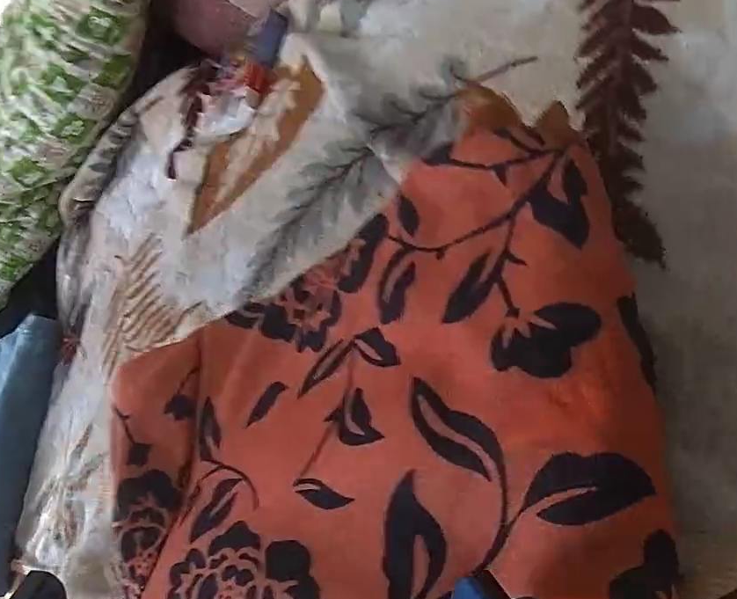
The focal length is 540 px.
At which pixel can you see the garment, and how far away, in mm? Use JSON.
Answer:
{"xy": [376, 471], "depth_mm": 152}

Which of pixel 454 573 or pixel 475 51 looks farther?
pixel 475 51

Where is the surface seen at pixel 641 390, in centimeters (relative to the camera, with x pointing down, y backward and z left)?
(1.8, -12.1, -6.8)

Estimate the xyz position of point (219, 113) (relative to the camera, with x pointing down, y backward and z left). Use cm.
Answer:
(-16.6, -43.8, 11.9)

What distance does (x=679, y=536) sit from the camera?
12.9 cm

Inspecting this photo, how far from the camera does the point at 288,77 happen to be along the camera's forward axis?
1.278 feet

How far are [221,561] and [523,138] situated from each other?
0.179 metres

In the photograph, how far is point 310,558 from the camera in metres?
0.155

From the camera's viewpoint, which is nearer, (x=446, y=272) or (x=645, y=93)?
(x=446, y=272)

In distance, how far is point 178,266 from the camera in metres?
0.392

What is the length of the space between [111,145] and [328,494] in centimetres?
50.2

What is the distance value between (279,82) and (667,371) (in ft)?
1.136

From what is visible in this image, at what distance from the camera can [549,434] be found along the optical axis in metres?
0.123

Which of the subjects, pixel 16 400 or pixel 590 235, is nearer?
pixel 590 235

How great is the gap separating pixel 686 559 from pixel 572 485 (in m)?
0.055

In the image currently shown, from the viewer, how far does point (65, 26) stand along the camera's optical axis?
0.394 m

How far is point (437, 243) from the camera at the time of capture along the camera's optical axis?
0.549 feet

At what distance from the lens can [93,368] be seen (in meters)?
0.448
